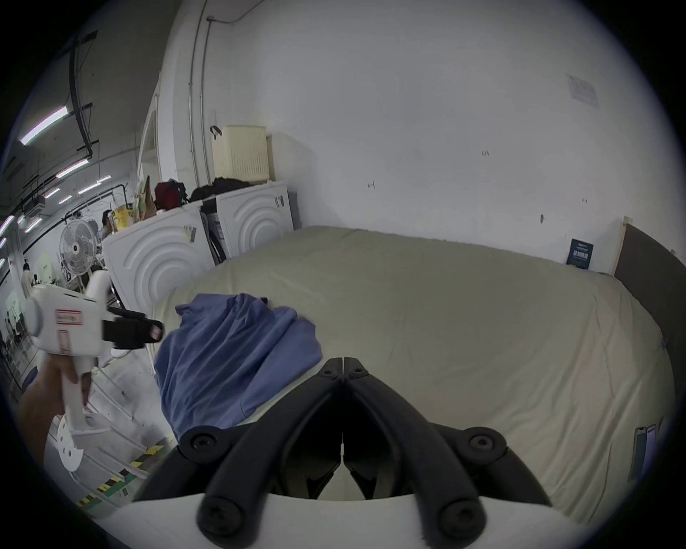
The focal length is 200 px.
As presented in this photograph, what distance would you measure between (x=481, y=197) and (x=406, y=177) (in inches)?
16.77

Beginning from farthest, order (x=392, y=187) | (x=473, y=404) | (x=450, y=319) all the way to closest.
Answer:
(x=392, y=187) → (x=450, y=319) → (x=473, y=404)

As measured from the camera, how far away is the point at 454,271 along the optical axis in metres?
0.643

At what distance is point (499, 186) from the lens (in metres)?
0.759

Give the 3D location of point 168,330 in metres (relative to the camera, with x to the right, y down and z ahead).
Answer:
(-0.554, 0.175, 0.470)

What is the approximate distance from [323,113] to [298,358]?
4.742 ft

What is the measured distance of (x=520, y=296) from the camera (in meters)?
0.460

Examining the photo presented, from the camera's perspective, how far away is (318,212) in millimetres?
1477

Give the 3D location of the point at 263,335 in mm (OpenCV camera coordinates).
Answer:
(-185, 140, 433)

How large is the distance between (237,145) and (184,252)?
875mm

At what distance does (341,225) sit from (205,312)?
1.101 m

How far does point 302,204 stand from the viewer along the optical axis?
1.535m

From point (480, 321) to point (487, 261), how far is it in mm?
415

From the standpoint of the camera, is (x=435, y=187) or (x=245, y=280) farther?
(x=435, y=187)

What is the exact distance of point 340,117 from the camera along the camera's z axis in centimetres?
104.7

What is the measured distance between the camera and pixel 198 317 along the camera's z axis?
47.0 cm

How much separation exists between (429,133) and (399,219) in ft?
1.749

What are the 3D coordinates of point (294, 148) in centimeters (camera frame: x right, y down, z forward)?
(-37.5, -96.9, 134.2)

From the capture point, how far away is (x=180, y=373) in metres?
0.311

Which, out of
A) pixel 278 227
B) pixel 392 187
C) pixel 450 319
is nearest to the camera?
pixel 450 319

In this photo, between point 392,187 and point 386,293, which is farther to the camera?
point 392,187

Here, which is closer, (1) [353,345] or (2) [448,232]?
(1) [353,345]

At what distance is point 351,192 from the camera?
4.138 feet
